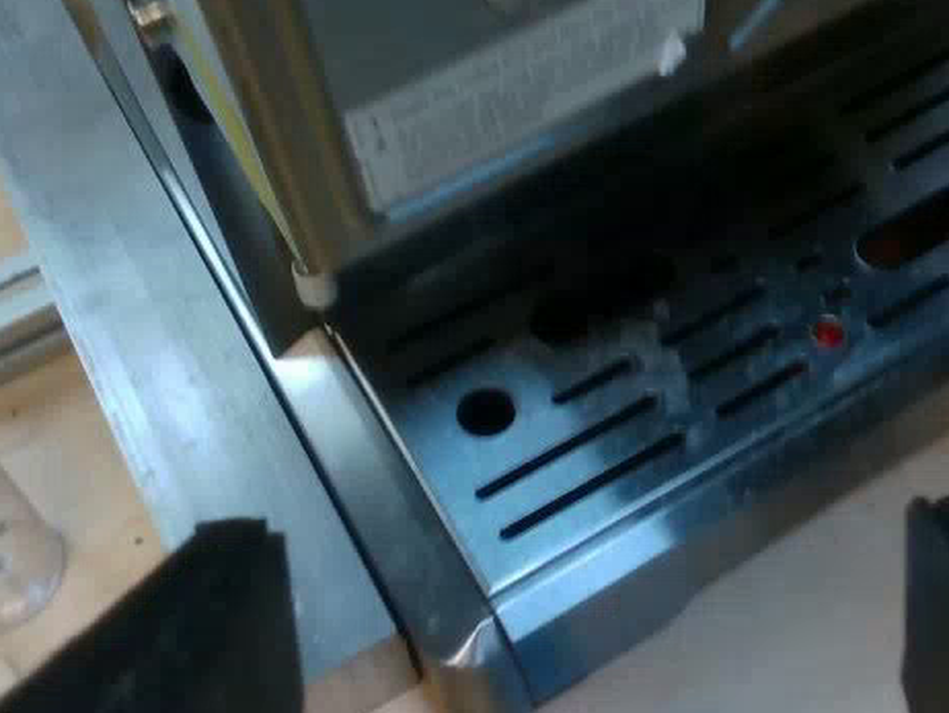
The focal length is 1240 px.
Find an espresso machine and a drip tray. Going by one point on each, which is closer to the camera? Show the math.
Espresso machine: pixel (666, 161), depth ≈ 45.1 cm
Drip tray: pixel (621, 401), depth ≈ 40.0 cm
Comparison: 40.0 < 45.1
Answer: drip tray
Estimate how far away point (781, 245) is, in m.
0.43
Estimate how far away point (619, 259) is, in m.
0.43
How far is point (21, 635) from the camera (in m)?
0.42
